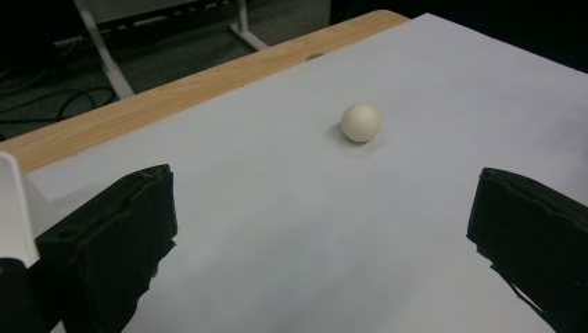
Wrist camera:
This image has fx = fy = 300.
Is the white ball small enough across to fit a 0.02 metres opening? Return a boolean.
false
